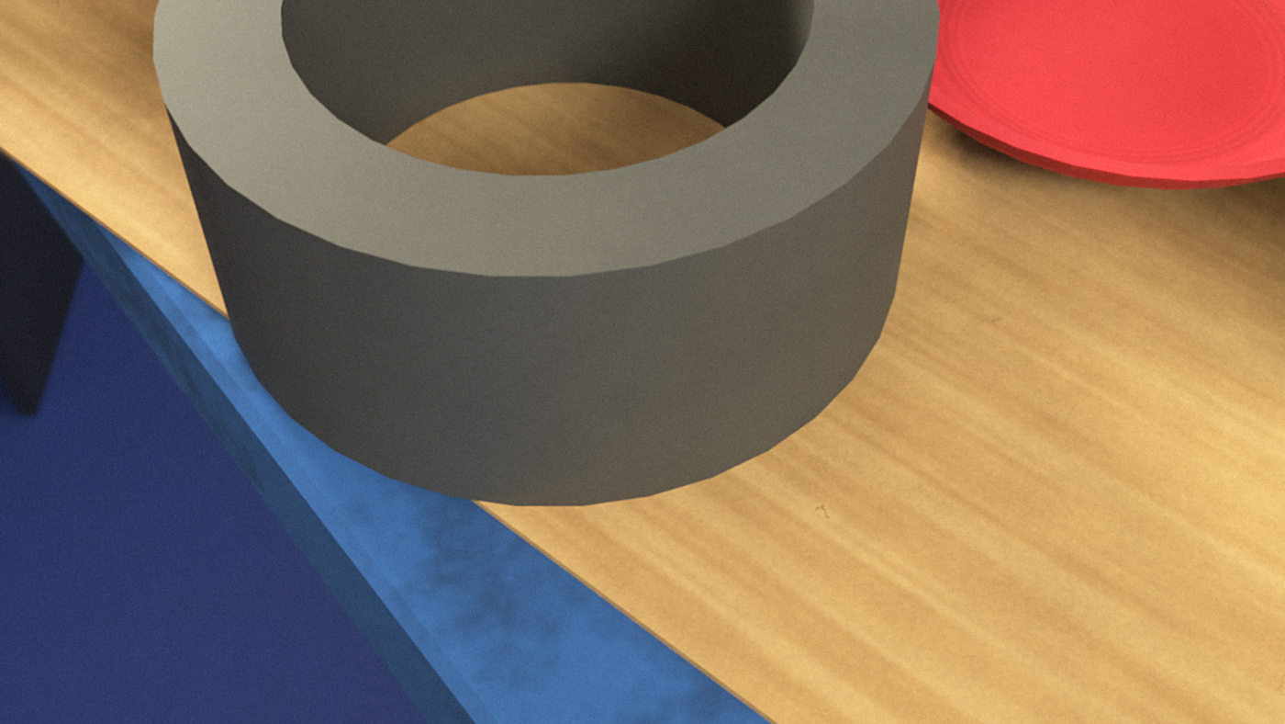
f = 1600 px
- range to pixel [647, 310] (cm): 20
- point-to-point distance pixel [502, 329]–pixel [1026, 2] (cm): 15
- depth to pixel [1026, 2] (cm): 30
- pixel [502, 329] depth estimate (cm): 20
